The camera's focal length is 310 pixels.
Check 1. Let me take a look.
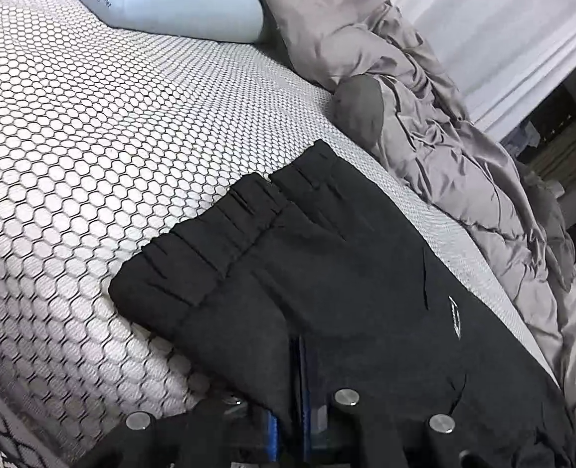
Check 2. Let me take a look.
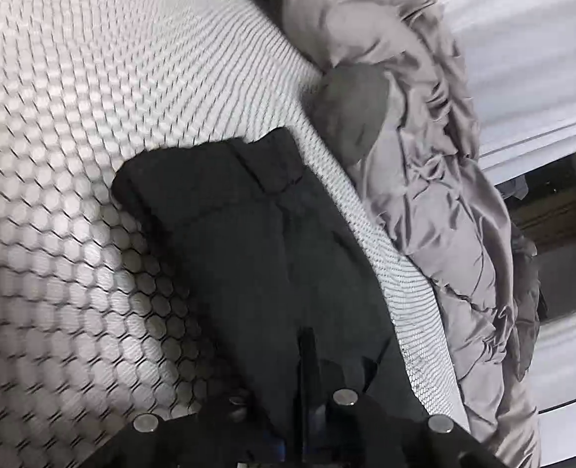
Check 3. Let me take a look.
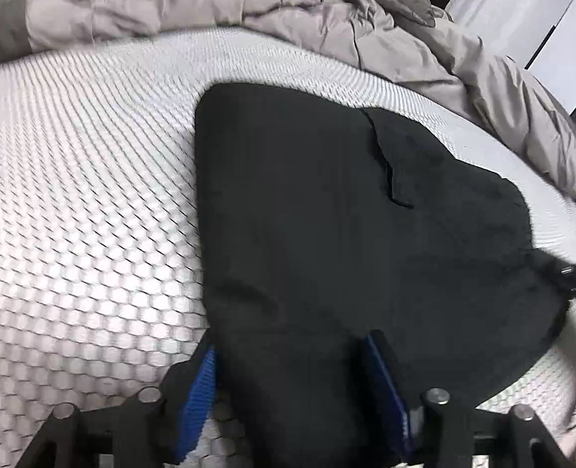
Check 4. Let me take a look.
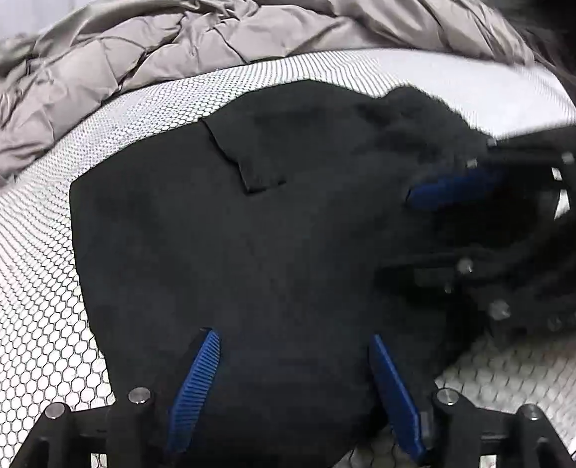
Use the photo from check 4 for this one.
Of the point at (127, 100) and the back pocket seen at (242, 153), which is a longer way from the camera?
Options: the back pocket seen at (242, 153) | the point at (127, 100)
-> the point at (127, 100)
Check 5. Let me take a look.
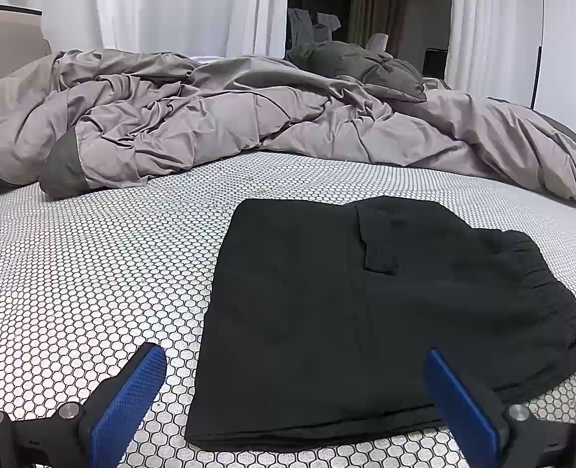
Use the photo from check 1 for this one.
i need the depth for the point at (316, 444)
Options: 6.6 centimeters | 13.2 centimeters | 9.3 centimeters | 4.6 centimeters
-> 6.6 centimeters
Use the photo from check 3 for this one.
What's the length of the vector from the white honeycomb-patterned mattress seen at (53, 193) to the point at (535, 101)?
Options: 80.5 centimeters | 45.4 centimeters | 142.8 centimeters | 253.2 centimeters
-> 80.5 centimeters
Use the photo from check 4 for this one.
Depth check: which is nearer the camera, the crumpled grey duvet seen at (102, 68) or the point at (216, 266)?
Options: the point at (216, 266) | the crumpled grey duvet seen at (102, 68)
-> the point at (216, 266)
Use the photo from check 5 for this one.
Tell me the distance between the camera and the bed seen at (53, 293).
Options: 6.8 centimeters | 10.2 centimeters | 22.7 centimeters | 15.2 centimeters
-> 22.7 centimeters
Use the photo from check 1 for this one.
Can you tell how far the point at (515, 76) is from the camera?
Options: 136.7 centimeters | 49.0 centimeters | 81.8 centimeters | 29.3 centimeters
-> 136.7 centimeters
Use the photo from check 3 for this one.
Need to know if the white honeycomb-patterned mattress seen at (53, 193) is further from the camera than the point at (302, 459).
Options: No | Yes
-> Yes
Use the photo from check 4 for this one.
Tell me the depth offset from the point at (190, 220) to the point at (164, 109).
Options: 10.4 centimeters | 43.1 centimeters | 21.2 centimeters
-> 21.2 centimeters
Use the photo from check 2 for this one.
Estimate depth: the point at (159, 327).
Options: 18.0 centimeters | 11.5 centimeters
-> 11.5 centimeters
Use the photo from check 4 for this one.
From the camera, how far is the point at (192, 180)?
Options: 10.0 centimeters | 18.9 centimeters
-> 18.9 centimeters
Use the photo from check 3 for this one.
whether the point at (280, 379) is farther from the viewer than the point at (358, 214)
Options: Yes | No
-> No
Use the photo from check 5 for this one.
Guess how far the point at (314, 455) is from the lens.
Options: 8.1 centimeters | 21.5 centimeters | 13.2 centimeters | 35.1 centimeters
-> 13.2 centimeters
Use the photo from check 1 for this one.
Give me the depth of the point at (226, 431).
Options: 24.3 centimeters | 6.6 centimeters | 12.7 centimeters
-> 6.6 centimeters
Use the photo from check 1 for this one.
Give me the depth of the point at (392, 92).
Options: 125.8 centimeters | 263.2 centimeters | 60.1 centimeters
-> 60.1 centimeters
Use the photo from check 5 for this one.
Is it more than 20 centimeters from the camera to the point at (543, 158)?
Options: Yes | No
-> Yes
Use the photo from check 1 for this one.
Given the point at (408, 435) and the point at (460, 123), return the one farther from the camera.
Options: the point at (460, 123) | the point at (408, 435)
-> the point at (460, 123)
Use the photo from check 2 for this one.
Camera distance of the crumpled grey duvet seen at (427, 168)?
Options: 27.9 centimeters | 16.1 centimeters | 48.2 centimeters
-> 48.2 centimeters
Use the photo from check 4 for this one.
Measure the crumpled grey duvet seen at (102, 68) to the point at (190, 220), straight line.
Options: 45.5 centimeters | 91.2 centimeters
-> 45.5 centimeters
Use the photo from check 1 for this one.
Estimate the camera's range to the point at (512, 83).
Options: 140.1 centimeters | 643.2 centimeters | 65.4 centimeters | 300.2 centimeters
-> 140.1 centimeters
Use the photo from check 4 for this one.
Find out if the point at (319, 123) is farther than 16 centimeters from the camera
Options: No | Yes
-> Yes
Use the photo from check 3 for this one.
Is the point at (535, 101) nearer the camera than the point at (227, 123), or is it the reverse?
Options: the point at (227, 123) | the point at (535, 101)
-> the point at (227, 123)
